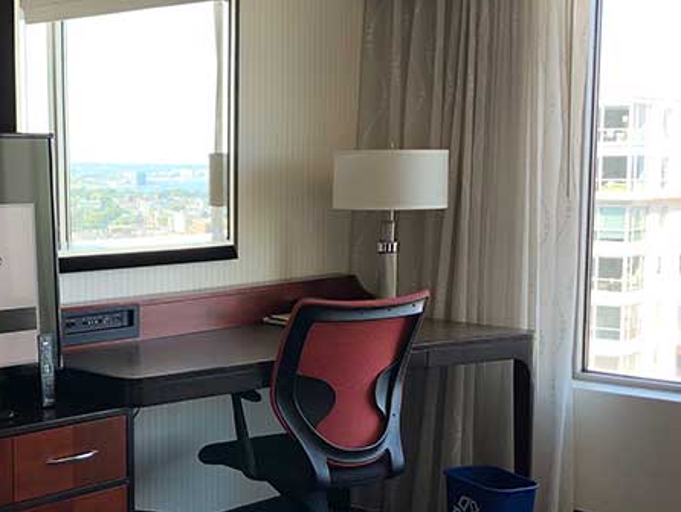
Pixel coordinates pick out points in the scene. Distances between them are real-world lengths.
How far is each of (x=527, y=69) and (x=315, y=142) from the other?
804 mm

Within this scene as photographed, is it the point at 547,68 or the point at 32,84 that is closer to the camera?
the point at 32,84

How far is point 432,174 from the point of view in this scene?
4168 millimetres

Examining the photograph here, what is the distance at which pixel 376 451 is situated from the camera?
3.54 m

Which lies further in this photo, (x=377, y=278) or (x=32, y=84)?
(x=377, y=278)

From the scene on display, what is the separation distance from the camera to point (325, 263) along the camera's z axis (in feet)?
15.2

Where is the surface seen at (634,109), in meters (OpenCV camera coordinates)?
(0.98, -0.49, 4.29)

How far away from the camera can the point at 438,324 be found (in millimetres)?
4330

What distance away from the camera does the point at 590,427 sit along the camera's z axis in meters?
4.27

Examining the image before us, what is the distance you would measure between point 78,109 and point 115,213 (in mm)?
349

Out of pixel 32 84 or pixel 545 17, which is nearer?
pixel 32 84

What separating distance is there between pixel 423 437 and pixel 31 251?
6.25 feet

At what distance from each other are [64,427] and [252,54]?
1.74 m

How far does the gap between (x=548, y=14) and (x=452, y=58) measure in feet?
1.23

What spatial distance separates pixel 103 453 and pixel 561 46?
2158 mm

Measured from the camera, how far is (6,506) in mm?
2821

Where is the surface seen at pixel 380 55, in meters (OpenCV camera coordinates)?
(0.14, -0.75, 4.66)

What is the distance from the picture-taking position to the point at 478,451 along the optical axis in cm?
443

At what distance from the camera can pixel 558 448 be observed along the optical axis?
166 inches

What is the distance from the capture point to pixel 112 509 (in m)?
3.08

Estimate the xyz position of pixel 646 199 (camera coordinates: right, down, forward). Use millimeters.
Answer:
(1027, -185, 4283)
